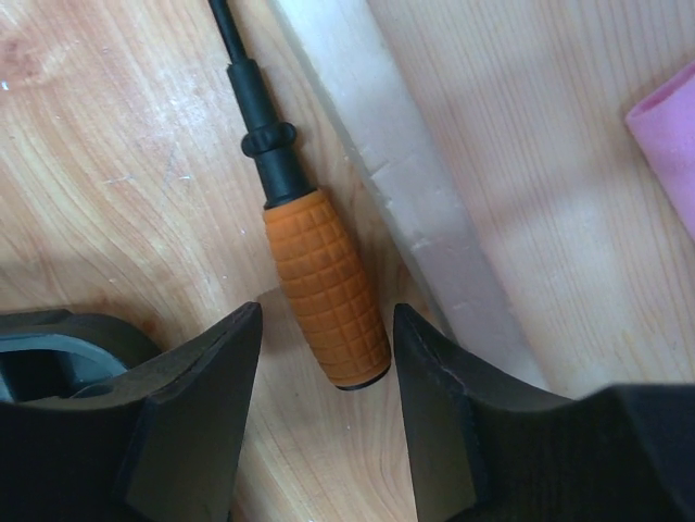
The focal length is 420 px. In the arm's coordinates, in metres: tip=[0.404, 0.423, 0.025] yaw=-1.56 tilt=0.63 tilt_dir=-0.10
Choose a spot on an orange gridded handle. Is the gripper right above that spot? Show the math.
Orange gridded handle: pixel (324, 283)
Where the gripper would land: (326, 313)
Error right in the picture ≈ -0.001 m
Error up in the picture ≈ 0.017 m
Picture right, in the arm's axes = (cos(yaw), sin(yaw)) = (cos(-1.56), sin(-1.56)) = (0.011, -1.000)
Picture up, in the arm's axes = (-sin(yaw), cos(yaw)) = (1.000, 0.011)
Move = error right × picture right + error up × picture up = -0.001 × (0.011, -1.000) + 0.017 × (1.000, 0.011) = (0.017, 0.001) m
New position = tip + move = (0.404, 0.423) + (0.017, 0.001) = (0.421, 0.424) m
Distance to move = √(0.017² + 0.001²) = 0.017 m
Lined up (within 0.02 m)? 0.017 < 0.02, so yes
